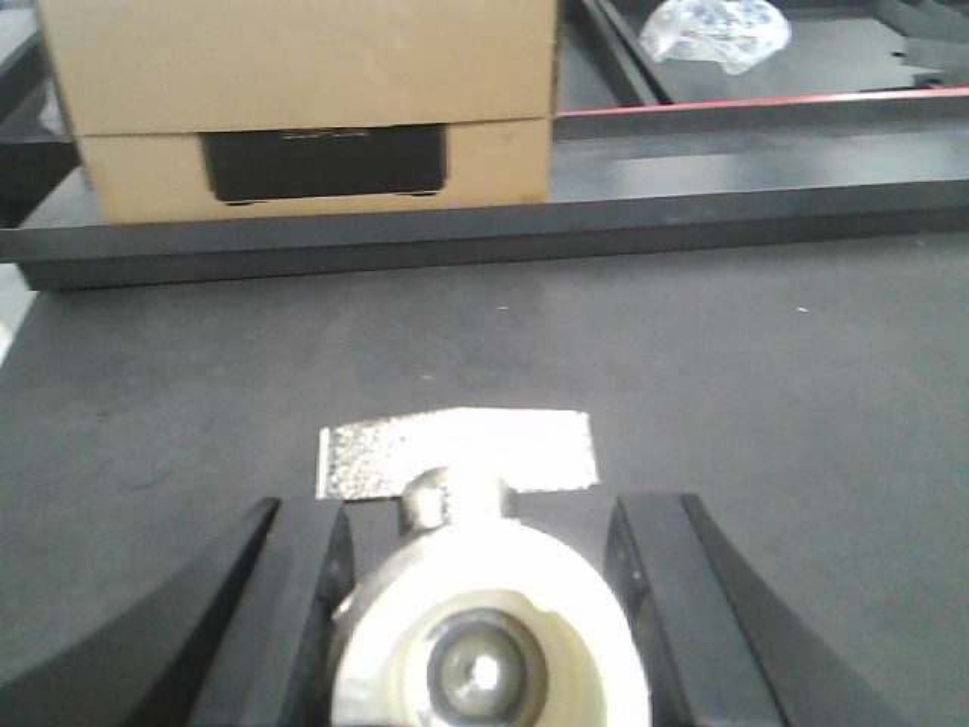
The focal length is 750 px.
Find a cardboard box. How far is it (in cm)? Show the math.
Pixel: (156, 177)
Endpoints: (92, 180), (548, 162)
Size in pixels = √((548 − 92)² + (180 − 162)²) = 456 px
True size ≈ 45.6 cm
Distance = focal length × true size ÷ size in pixels = 750 × 45.6 ÷ 456 = 75.0 cm
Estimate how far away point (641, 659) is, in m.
0.091
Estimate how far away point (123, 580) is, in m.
0.550
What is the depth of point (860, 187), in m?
0.845
